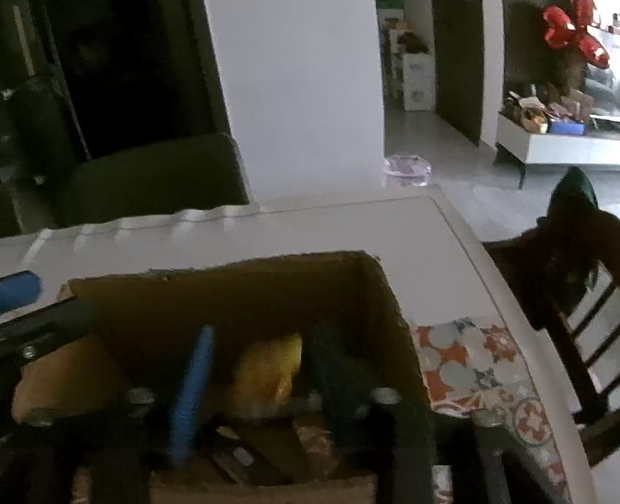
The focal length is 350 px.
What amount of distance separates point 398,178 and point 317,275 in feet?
4.973

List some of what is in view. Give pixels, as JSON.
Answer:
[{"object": "wooden chair", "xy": [593, 293]}, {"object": "yellow snack packet", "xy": [268, 372]}]

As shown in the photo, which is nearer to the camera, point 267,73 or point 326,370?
point 326,370

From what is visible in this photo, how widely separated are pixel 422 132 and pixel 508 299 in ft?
8.992

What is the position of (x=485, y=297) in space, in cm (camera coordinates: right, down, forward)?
(21.3, 5.5, 37.8)

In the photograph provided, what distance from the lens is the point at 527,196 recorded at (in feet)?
6.159

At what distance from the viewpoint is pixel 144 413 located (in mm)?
65

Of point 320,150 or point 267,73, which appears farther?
point 320,150

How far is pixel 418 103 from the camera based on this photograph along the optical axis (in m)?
3.134

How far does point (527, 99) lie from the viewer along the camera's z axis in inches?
67.36

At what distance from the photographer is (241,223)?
545mm

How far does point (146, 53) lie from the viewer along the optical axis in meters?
1.153

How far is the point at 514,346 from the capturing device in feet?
1.046

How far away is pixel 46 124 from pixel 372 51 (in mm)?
1509

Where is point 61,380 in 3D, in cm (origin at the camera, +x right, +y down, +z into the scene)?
(-17.4, 9.6, 18.8)

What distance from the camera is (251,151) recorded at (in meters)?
1.313

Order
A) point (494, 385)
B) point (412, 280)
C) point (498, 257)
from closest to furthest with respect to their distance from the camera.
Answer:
1. point (494, 385)
2. point (412, 280)
3. point (498, 257)

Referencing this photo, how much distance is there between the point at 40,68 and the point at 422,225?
1.662 m
